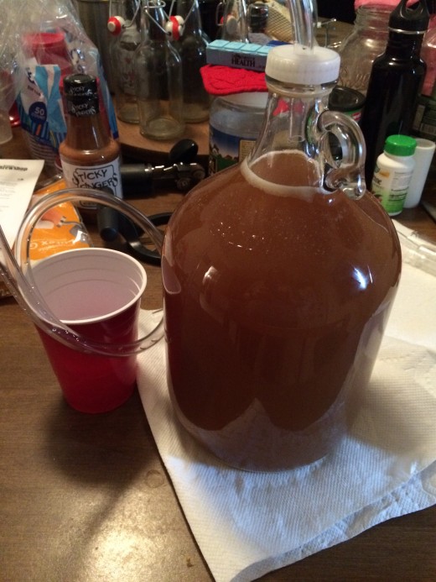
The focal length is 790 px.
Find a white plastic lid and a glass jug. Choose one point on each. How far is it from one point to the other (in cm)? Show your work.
White plastic lid: at (303, 65), depth ≈ 50.8 cm
Glass jug: at (279, 282), depth ≈ 53.1 cm
Offset in the image plane ≈ 14.1 cm
Depth offset = 53.1 − 50.8 = 2.3 cm
Distance = √(offset in the image plane² + depth offset²) = √(14.1² + 2.3²) = 14.3 cm
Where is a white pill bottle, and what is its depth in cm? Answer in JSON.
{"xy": [394, 172], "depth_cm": 86.2}
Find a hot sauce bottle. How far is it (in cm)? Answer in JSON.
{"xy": [88, 139], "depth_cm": 81.9}
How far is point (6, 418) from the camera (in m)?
0.649
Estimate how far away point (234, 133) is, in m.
0.813
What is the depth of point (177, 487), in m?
0.603
